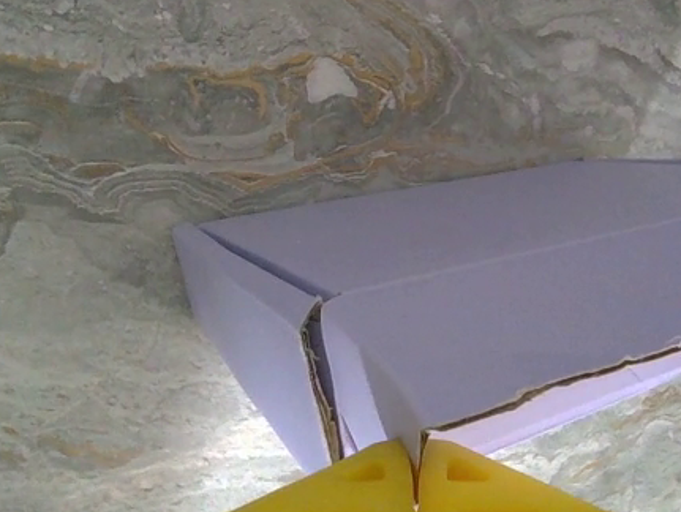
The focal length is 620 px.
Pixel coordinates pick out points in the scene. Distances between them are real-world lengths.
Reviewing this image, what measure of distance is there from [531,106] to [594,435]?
18.5 centimetres

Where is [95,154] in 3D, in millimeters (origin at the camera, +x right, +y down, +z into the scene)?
(-86, -36, 228)

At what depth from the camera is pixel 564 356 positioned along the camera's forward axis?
0.325 ft

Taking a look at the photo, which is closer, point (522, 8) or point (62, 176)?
point (62, 176)

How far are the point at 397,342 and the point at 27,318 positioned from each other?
16.9 cm

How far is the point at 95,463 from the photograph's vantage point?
242 millimetres

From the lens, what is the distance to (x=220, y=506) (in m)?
0.26

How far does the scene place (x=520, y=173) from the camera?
281mm

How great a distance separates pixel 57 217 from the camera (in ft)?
0.74

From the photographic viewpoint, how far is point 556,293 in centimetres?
12.1

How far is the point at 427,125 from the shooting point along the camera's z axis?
0.893ft

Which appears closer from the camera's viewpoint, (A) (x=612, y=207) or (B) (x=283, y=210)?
(A) (x=612, y=207)

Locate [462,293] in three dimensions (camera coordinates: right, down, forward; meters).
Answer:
(0.025, 0.008, 0.124)

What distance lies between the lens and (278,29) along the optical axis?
0.24 metres

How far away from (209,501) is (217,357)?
6.0cm

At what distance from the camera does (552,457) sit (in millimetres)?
325

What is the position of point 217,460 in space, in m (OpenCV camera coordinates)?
(-0.050, 0.083, 0.259)

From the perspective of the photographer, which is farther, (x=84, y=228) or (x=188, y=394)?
(x=188, y=394)

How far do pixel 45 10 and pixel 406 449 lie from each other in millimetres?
201

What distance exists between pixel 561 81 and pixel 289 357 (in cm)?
22.7

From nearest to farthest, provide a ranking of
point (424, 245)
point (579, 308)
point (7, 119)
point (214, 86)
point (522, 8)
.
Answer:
point (579, 308), point (424, 245), point (7, 119), point (214, 86), point (522, 8)

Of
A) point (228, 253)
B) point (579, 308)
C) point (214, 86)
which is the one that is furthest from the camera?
point (214, 86)

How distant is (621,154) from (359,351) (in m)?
0.26
